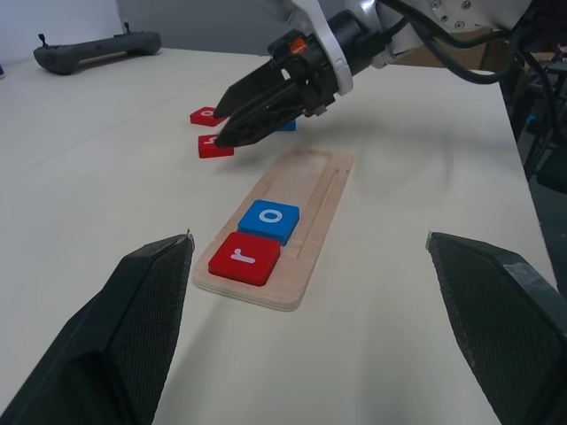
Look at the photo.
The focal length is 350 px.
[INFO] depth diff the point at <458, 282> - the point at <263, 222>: -6.0 in
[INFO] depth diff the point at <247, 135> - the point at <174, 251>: 8.1 in
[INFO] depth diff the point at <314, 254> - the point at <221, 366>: 2.4 in
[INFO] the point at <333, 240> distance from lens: 9.5 in
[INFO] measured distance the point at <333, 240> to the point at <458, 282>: 6.0 in
